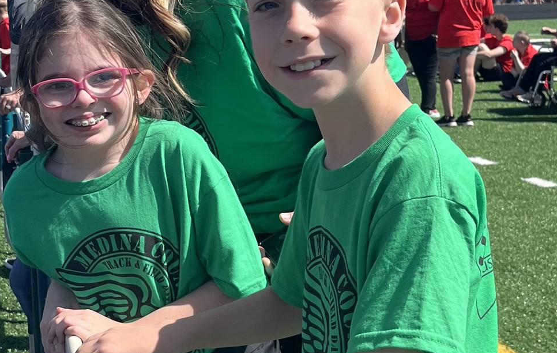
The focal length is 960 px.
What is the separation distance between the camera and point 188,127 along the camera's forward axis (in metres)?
2.16

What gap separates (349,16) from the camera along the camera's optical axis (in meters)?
1.23

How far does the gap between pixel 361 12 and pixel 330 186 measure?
0.85ft

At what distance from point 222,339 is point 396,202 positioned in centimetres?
50

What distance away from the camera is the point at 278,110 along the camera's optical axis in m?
2.05

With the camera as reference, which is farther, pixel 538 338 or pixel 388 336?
pixel 538 338

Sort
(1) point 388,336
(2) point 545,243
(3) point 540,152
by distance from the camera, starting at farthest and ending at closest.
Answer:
(3) point 540,152, (2) point 545,243, (1) point 388,336

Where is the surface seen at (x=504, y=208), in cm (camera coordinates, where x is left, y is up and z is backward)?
(-171, -25, -719)

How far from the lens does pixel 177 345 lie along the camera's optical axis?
61.0 inches

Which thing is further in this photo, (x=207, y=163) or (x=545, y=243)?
(x=545, y=243)

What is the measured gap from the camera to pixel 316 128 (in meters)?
2.08

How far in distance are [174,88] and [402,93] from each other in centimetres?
70

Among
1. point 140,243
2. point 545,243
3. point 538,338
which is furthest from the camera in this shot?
point 545,243

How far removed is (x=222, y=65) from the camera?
2.10m

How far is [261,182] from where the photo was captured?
7.02ft

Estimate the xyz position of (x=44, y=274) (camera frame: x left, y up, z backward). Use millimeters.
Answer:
(554, -231, -2361)

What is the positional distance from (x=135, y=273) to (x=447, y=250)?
0.91 meters

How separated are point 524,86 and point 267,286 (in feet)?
37.8

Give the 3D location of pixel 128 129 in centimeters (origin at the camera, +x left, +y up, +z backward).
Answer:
(31, 10, -201)

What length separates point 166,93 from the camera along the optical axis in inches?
82.7

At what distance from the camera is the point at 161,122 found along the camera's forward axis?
6.65ft

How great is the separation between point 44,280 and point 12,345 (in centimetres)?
279
